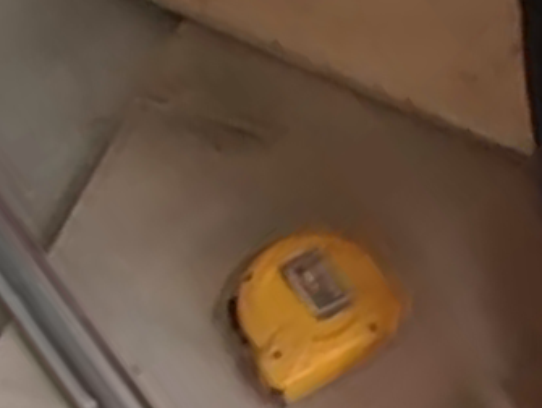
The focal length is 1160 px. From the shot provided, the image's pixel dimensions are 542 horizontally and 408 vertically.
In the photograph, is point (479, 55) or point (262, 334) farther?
point (479, 55)

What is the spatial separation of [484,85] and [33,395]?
10.77 inches

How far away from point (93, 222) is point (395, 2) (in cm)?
19.7

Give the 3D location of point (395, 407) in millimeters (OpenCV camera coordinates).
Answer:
(55, 91, 513)

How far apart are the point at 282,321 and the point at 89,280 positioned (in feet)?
0.319

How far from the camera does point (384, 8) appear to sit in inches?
24.42

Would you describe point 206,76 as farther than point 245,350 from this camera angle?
Yes

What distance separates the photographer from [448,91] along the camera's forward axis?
60.2cm

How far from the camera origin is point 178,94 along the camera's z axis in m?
0.591

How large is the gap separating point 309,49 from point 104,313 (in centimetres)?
17.4

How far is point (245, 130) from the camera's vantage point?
22.82 inches

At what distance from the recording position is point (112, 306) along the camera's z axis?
1.765ft

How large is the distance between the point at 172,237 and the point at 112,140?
0.221 ft

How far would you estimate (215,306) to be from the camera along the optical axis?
0.538 metres

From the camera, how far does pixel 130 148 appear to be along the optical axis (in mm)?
586

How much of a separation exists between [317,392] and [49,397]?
0.117m

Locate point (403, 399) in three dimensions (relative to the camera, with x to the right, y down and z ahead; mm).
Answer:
(59, 87, 514)

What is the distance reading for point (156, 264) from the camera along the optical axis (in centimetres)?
54.9

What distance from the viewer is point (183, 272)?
54.7 centimetres

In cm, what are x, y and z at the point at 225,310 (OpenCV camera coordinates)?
(-2.0, 4.8, 53.2)
